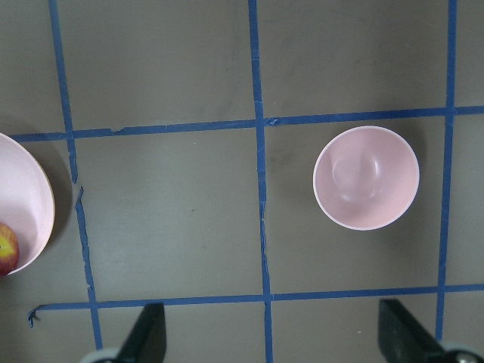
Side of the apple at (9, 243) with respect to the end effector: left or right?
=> left
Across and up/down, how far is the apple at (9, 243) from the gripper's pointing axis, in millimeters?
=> left by 324 millimeters / down by 53 millimeters
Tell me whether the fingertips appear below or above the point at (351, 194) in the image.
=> below
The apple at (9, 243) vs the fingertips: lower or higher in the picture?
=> higher
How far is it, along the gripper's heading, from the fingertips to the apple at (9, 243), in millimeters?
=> 300 millimeters
